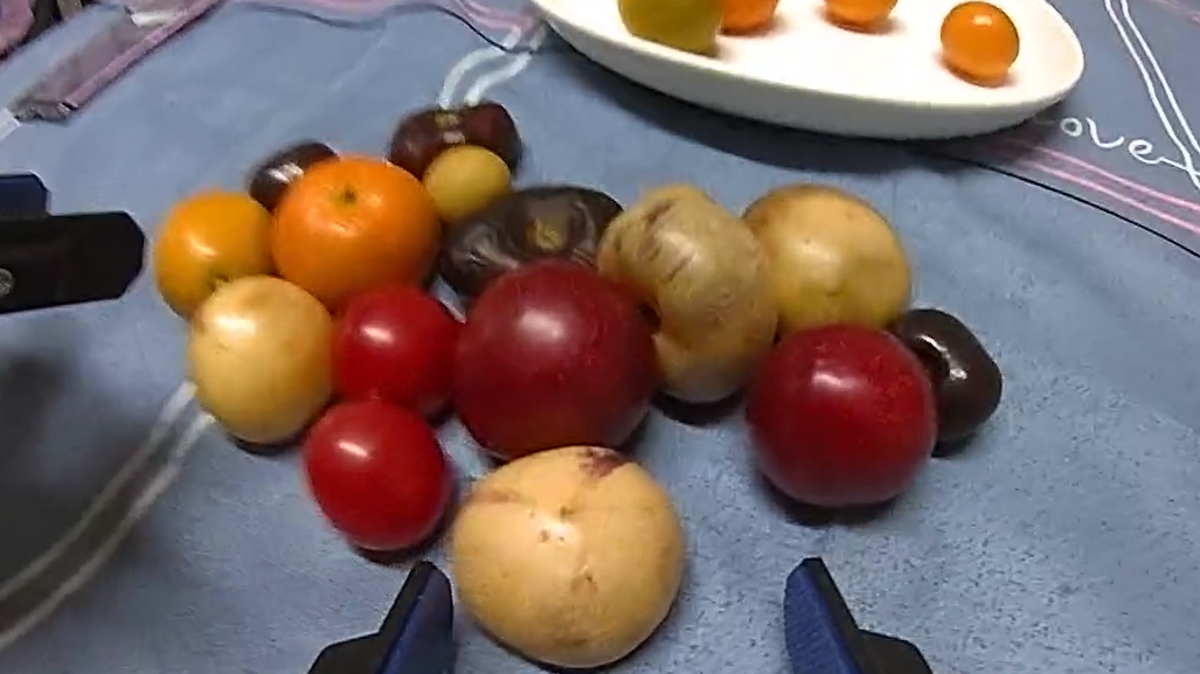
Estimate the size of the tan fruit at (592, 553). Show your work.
Physical span ≈ 4.1 cm
Edges: (457, 593), (682, 527)
Span in pixels = √((682 - 457)² + (593 - 527)²) = 234 px
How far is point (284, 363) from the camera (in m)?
0.141
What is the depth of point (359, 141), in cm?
23.3
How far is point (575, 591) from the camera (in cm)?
11.0
